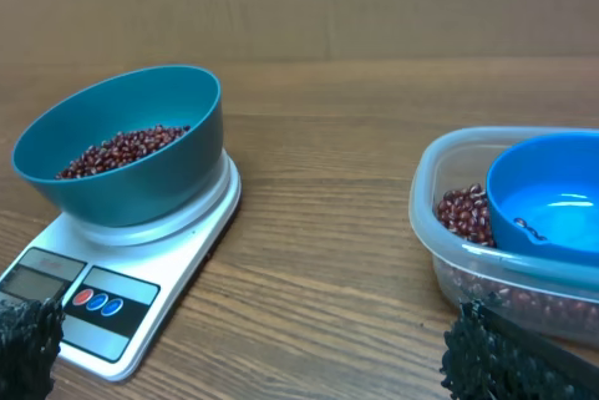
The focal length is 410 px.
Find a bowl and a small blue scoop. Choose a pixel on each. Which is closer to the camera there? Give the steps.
Bowl: at (167, 95), depth ≈ 38.5 cm
Small blue scoop: at (574, 182), depth ≈ 24.5 cm
Comparison: 24.5 < 38.5
Answer: small blue scoop
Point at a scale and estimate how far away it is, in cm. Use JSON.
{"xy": [117, 271], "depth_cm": 29.7}
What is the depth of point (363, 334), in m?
0.25
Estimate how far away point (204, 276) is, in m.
0.31
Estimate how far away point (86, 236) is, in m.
0.32
